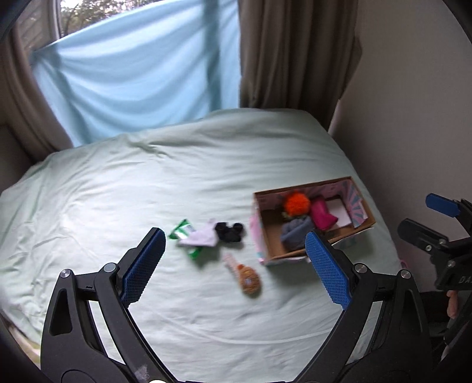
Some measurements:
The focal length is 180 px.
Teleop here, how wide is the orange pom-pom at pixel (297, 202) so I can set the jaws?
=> 2.7 inches
